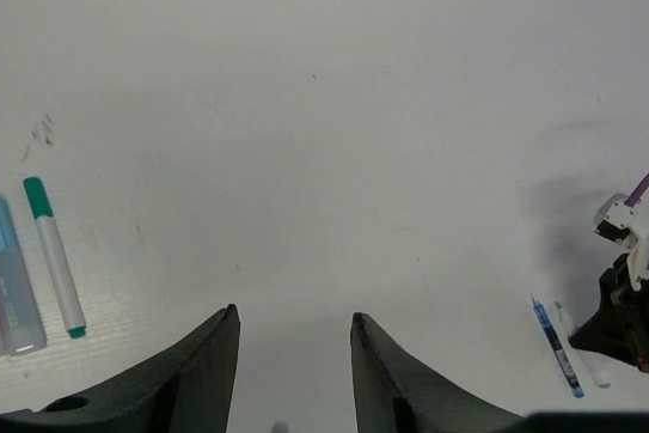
Prompt: If you cropped inward from the left edge of this photo, which would be cut off first, the white pen at column 53, row 247 or the light blue pen at column 538, row 306?
Response: the white pen

Prompt: Which direction, right or left, do you sweep the teal cap at column 34, row 185 to get it closer to the gripper, as the camera sees it?
Response: right

Prompt: A puck slides from the teal cap at column 34, row 185 horizontally toward the right border of the image. Will it go over the image's central vertical line?
Response: yes

Prompt: After giving the photo a quarter turn to the left, is the gripper below or above the light blue pen at column 538, row 306?
Response: below

Prompt: If the white pen at column 53, row 247 were dragged vertically to the bottom of the photo, would the bottom-left quarter contain it?
Response: yes

Prompt: If the gripper ignored the item closer to the image's top edge, which of the light blue pen at column 538, row 306 or the teal cap at column 34, row 185 would it pick?
Response: the light blue pen

